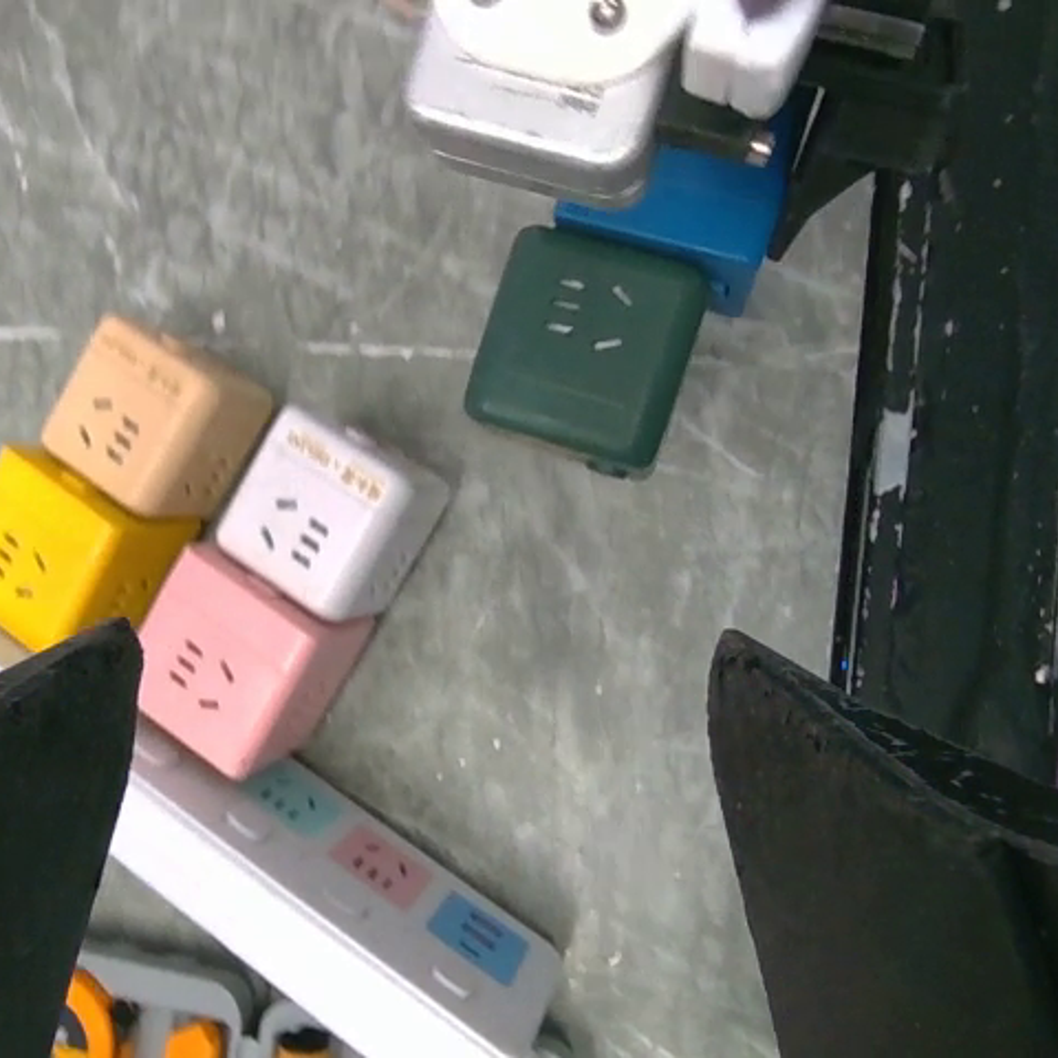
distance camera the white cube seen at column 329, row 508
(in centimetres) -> 32 cm.
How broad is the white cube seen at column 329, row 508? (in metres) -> 0.07 m.
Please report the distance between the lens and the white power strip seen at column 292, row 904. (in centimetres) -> 29 cm.
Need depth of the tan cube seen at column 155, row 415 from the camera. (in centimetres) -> 34 cm.
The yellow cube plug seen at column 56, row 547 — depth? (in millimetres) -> 339 mm.
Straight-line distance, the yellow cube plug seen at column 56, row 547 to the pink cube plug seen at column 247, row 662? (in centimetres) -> 9 cm.
